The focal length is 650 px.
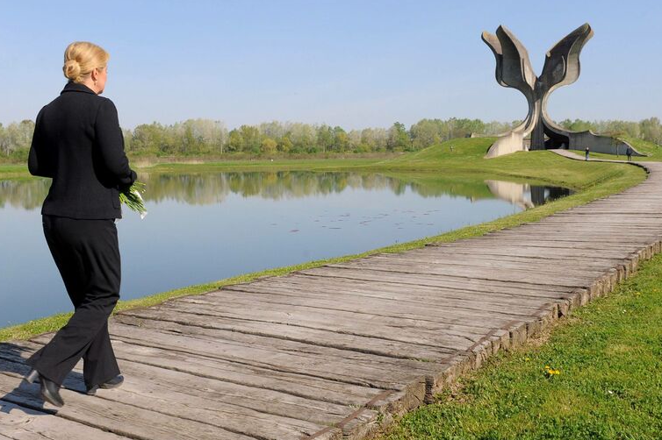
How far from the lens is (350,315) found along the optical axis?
6006 millimetres

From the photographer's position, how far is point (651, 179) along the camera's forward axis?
2761 cm

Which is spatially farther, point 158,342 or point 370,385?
point 158,342

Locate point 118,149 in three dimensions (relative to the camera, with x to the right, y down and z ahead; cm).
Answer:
(-125, -42, 373)

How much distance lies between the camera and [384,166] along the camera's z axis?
214ft

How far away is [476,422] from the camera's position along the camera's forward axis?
3.87 m

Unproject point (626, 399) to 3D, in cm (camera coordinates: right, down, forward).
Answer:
(188, 114, 427)

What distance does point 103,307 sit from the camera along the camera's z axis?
3.86 meters

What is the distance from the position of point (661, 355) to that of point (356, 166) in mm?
65886

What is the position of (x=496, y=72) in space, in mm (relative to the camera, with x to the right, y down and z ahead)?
(16108, -14466, 63886)

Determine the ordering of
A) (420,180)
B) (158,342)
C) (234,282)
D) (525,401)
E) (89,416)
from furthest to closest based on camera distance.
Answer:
1. (420,180)
2. (234,282)
3. (158,342)
4. (525,401)
5. (89,416)

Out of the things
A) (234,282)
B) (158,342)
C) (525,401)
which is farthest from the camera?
(234,282)

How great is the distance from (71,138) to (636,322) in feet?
17.1

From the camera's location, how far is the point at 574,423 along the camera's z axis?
386cm

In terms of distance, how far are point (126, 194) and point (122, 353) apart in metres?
1.34

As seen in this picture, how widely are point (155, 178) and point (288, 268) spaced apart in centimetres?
5235

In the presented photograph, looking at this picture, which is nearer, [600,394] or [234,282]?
[600,394]

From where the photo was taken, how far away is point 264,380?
4.19 metres

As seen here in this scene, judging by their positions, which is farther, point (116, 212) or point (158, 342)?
point (158, 342)

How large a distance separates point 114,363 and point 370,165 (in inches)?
2675

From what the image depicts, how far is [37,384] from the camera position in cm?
407

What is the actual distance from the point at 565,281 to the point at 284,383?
4.35 metres

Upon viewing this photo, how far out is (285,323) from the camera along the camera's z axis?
569cm
